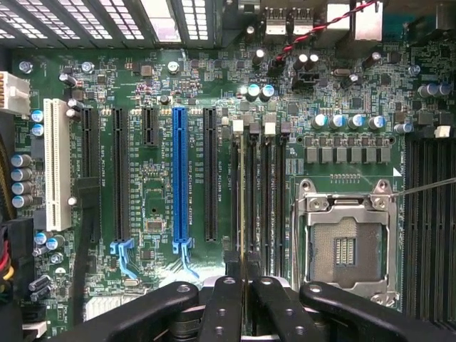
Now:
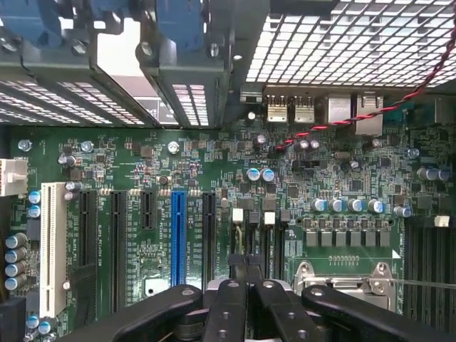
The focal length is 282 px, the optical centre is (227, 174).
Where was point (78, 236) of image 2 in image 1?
[82, 154]
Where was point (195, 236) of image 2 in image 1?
[197, 155]
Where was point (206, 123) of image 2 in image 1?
[206, 36]
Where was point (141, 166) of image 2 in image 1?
[141, 86]
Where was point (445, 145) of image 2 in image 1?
[447, 62]
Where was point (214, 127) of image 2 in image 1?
[214, 46]
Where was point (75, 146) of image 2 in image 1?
[75, 67]
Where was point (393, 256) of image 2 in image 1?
[394, 174]
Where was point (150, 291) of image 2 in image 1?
[153, 210]
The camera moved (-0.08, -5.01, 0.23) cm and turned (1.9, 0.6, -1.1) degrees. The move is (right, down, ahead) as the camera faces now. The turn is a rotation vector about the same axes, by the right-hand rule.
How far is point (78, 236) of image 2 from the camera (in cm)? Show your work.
Same point in image 1: (82, 154)
Lens distortion: small
Corrected for the turn = (82, 154) rotated by (-1.9, -0.6, 1.1) degrees = (79, 160)
Shift in y = 160 − 236 = -76 px
Pixels from centre = 160 − 174 = -14 px
Depth = (focal length × move down − pixels from centre × move ahead) / shift = (282 × (-5.01) − (-14) × 0.23) / (-76) = (-1412.82 − (-3.22)) / (-76) = -1409.6 / (-76) = 18.5 cm
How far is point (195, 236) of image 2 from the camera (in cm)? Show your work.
Same point in image 1: (197, 155)
Lens distortion: small
Corrected for the turn = (197, 155) rotated by (-1.9, -0.6, 1.1) degrees = (194, 164)
Shift in y = 164 − 236 = -72 px
Pixels from centre = 164 − 174 = -10 px
Depth = (focal length × move down − pixels from centre × move ahead) / shift = (282 × (-5.01) − (-10) × 0.23) / (-72) = (-1412.82 − (-2.3)) / (-72) = -1410.52 / (-72) = 19.6 cm
